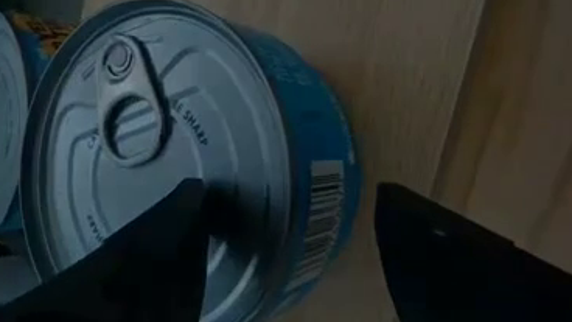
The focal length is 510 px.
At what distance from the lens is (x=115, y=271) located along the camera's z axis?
66mm

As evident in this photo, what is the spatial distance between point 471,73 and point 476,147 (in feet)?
0.129

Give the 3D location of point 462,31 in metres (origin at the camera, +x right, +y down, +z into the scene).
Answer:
(0.046, -0.034, 0.134)

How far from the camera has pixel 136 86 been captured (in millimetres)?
122

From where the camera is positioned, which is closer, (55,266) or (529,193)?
(55,266)

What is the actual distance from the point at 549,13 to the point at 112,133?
0.223m

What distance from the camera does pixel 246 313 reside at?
0.375 feet

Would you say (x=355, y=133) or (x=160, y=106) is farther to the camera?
(x=355, y=133)

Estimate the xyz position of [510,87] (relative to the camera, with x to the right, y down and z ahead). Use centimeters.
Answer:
(11.5, -3.8, 26.2)

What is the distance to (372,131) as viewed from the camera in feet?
0.493

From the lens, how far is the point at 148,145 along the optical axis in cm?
12.2

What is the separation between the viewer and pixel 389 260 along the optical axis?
0.101 meters

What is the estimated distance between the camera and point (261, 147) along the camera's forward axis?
0.369 feet

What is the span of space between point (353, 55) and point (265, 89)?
5.0 centimetres

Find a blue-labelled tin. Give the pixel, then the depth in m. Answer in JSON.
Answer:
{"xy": [182, 162], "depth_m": 0.118}

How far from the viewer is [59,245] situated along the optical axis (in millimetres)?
143

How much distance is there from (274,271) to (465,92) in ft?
0.658

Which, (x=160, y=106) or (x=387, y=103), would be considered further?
(x=387, y=103)
